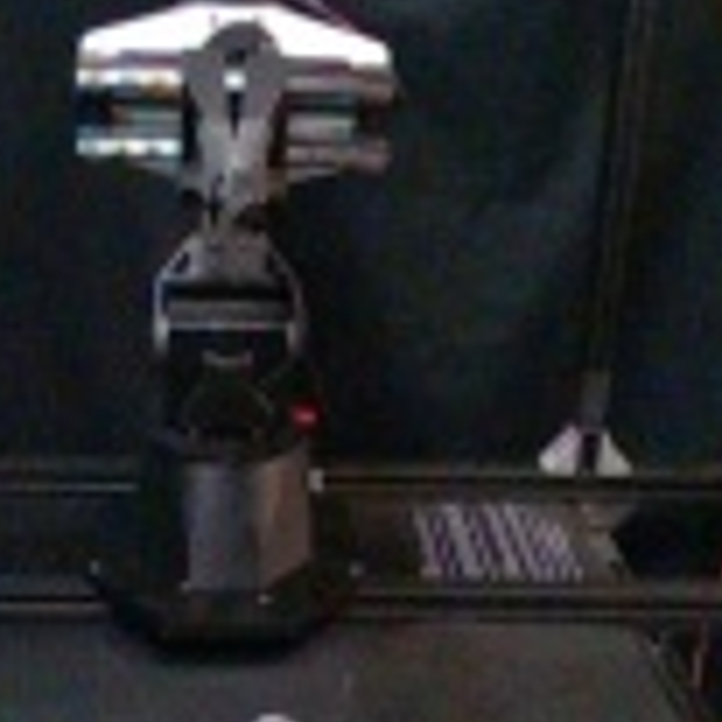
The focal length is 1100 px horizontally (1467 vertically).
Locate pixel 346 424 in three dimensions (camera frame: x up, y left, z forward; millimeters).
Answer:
(-49, 16, 1121)

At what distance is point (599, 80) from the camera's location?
3.589ft

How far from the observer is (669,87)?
3.627 feet

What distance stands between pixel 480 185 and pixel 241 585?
414mm

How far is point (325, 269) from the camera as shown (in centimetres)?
108.4

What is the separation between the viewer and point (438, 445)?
1139 millimetres

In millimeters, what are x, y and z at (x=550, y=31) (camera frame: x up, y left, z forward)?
(222, -170, 1070)

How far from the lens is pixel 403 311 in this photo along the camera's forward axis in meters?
1.106

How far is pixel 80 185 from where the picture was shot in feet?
3.438

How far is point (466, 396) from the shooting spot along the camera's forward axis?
1.133 m

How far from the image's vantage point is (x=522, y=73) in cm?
107.8

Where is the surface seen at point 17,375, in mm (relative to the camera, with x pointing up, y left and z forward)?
(-10, 345, 1077)

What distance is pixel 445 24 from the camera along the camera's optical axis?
1.056 meters

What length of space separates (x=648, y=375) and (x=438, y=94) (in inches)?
12.40

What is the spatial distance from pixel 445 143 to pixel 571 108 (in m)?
0.121
